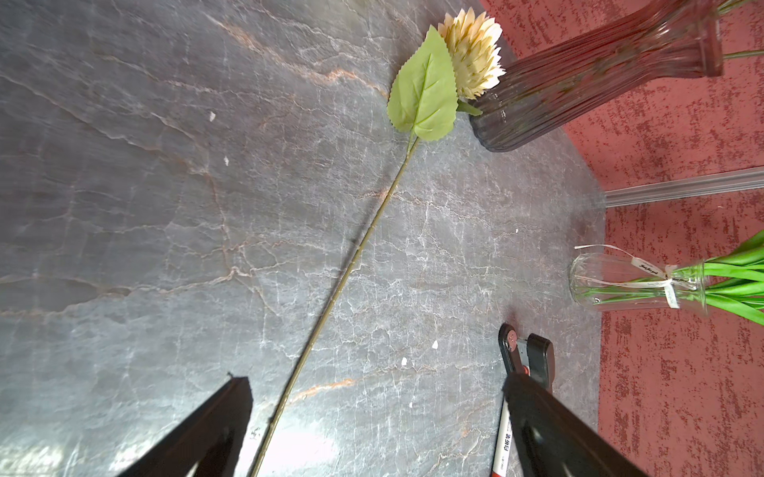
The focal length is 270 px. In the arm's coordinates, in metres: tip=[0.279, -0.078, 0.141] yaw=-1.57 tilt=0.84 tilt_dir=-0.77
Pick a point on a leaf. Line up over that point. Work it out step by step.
Leaf: at (423, 95)
Spot straight below the gripper: (269, 324)
Offset right in the image ~ 0.133 m
Offset up in the image ~ 0.201 m
Image right, in the arm's axes = (cos(yaw), sin(yaw)) = (cos(-1.57), sin(-1.57)) = (0.001, -1.000)
Image up, in the arm's axes = (-sin(yaw), cos(yaw)) = (1.000, 0.001)
Move = offset right * image right + offset up * image up = 0.133 * (0.001, -1.000) + 0.201 * (1.000, 0.001) = (0.201, -0.133) m
Goal = tip + move = (0.279, -0.078) + (0.201, -0.133) = (0.480, -0.211) m
Distance to move = sqrt(0.201**2 + (-0.133)**2) = 0.241 m
Lined up to begin with (within 0.02 m)? 0.241 >= 0.02, so no
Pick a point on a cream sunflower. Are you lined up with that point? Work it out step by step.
Cream sunflower: at (470, 35)
Spot straight below the gripper: (269, 324)
Offset right in the image ~ 0.175 m
Offset up in the image ~ 0.264 m
Image right, in the arm's axes = (cos(yaw), sin(yaw)) = (cos(-1.57), sin(-1.57)) = (0.001, -1.000)
Image up, in the arm's axes = (-sin(yaw), cos(yaw)) = (1.000, 0.001)
Move = offset right * image right + offset up * image up = 0.175 * (0.001, -1.000) + 0.264 * (1.000, 0.001) = (0.264, -0.175) m
Goal = tip + move = (0.279, -0.078) + (0.264, -0.175) = (0.543, -0.253) m
Distance to move = sqrt(0.264**2 + (-0.175)**2) = 0.317 m
Lined up (within 0.02 m)? 0.317 >= 0.02, so no
